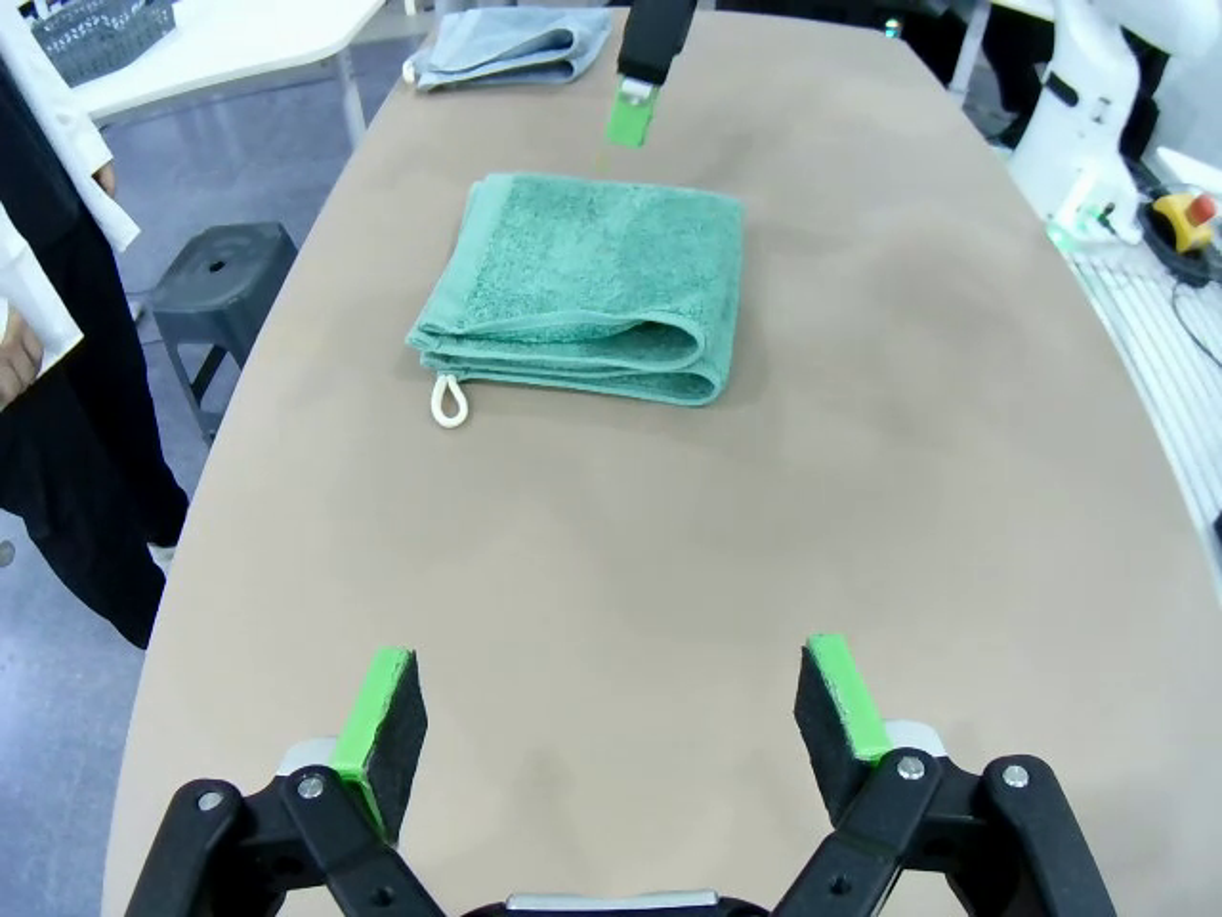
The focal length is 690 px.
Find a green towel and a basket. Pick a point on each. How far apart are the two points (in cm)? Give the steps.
Green towel: pixel (581, 287), depth ~ 38.6 cm
Basket: pixel (105, 29), depth ~ 74.2 cm
Difference across the image ~ 102.1 cm
Depth difference = 74.2 - 38.6 = 35.6 cm
Distance = sqrt(difference across the image**2 + depth difference**2) = sqrt(102.1**2 + 35.6**2) = 108.1 cm
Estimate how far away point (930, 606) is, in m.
0.301
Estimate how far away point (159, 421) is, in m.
1.496
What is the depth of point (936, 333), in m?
0.405
